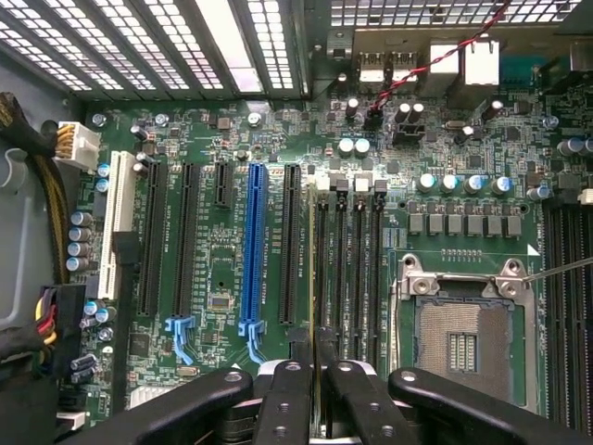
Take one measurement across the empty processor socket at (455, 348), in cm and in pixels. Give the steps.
Actual size ≈ 4.8 cm
Edge pixels: (418, 348), (510, 350)
Apparent size = √((510 - 418)² + (350 - 348)²) = 92 px
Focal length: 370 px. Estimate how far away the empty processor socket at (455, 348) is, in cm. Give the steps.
Distance from the camera = focal length · actual size / apparent size = 370 · 4.8 / 92 = 19.3 cm
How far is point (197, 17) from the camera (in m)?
0.15
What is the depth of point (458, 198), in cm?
20.5
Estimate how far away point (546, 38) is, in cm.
18.4
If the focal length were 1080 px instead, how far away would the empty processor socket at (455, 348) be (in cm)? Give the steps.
Distance from the camera = focal length · actual size / apparent size = 1080 · 4.8 / 92 = 56.3 cm
